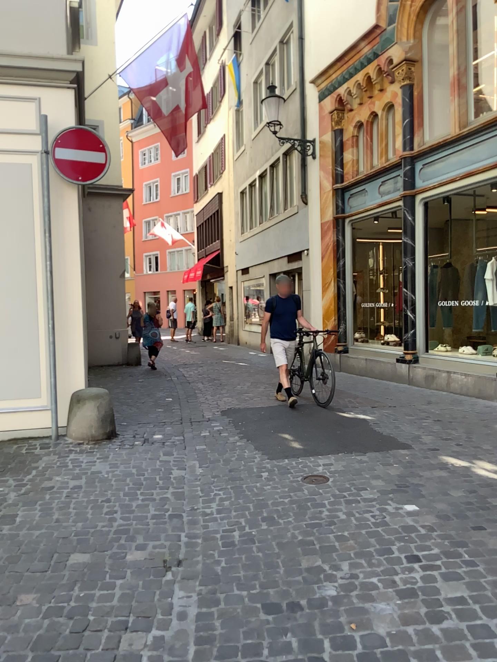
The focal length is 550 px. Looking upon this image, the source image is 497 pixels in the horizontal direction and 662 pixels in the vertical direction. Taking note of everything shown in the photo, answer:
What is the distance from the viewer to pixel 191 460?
457cm

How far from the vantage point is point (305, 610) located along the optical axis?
94.1 inches

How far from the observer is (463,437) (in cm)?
492

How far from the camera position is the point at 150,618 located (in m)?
2.38

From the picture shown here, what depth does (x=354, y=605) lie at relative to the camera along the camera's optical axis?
2.41 m

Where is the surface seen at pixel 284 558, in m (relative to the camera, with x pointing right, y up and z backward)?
(0.18, -1.20, -2.85)

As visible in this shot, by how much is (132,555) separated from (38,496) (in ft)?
3.84

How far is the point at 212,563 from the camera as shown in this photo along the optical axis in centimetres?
284

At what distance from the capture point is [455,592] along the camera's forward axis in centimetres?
246

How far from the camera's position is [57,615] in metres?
2.39

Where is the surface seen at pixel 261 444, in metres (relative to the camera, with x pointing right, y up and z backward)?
(0.11, -1.05, -4.95)

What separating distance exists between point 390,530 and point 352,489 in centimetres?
67

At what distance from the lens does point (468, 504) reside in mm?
3453

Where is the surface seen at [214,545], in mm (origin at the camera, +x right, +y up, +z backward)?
(-192, -1202, -3037)
